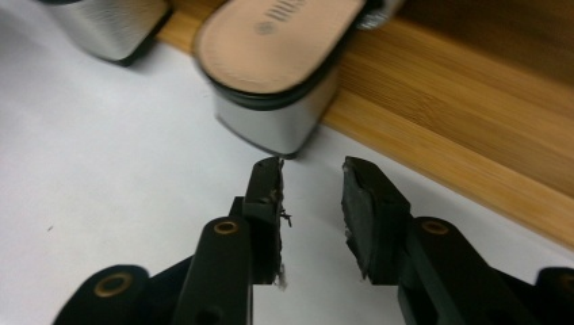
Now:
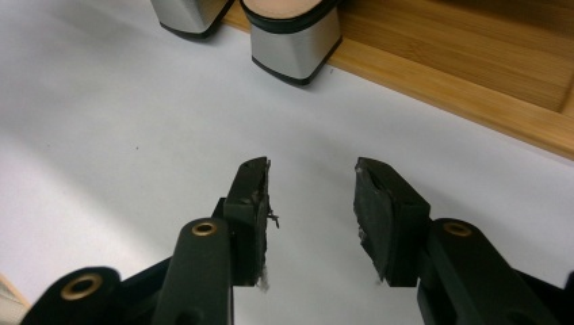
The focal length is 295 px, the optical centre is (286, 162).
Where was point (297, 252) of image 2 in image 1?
out of view
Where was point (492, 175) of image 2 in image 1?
hidden
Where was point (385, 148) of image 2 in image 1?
hidden
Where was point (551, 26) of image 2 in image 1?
out of view
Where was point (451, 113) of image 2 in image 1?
[469, 197]
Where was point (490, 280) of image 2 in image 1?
on the gripper
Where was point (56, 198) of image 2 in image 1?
out of view
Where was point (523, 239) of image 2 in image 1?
out of view
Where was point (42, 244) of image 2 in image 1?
out of view
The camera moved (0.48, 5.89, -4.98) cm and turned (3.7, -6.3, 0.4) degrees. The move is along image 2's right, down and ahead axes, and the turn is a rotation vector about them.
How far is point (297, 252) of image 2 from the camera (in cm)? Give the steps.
In image 1: out of view, so can't triangulate
Depth by eye ≈ 17.7 cm
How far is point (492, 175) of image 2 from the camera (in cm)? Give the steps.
In image 1: hidden, so can't triangulate
Depth by eye ≈ 17.4 cm
